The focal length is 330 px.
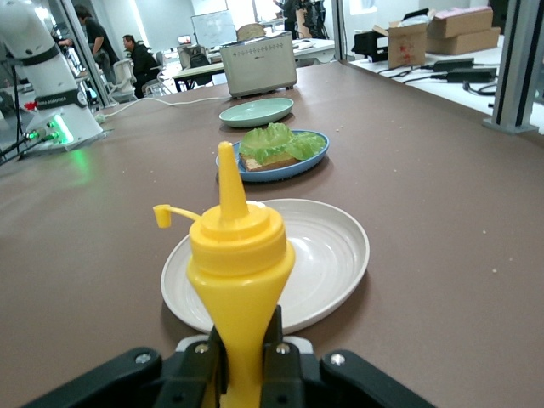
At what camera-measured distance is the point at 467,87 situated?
816 millimetres

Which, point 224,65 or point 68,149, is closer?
point 68,149

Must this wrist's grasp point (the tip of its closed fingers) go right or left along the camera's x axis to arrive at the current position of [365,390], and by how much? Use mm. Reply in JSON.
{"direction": "right", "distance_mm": 37}

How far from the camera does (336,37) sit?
155.6 centimetres

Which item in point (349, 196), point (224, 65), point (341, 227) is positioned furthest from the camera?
point (224, 65)

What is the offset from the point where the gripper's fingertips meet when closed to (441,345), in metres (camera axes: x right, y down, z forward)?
(0.127, 0.038, 0.063)

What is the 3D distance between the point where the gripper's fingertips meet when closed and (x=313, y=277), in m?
0.144

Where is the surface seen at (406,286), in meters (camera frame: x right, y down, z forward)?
(0.113, 0.069, 0.280)

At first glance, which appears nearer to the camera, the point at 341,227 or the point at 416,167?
the point at 341,227

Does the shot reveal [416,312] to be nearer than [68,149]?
Yes

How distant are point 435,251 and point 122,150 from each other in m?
0.754

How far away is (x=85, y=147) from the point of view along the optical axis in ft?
3.010

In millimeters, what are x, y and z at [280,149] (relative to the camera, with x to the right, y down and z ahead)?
(11, -90, 529)

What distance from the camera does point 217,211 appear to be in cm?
11.8

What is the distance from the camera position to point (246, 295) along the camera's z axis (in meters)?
0.109

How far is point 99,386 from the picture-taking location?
9.6 centimetres

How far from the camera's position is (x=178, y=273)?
0.321m

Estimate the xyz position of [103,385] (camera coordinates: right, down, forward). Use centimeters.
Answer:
(-5.1, 5.3, 9.7)

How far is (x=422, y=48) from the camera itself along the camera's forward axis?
1179mm

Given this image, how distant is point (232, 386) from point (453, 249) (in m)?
0.262

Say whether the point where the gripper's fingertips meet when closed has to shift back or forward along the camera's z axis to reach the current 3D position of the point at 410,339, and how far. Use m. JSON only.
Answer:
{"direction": "forward", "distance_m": 0.071}

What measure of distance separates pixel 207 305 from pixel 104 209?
0.479m

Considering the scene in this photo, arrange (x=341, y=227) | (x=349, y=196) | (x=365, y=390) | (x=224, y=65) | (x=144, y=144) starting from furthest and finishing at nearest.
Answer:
(x=224, y=65) → (x=144, y=144) → (x=349, y=196) → (x=341, y=227) → (x=365, y=390)

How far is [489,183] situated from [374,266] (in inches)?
8.34

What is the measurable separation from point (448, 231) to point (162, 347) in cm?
29.1

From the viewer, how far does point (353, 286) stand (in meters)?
0.253

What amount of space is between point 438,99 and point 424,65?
0.502m
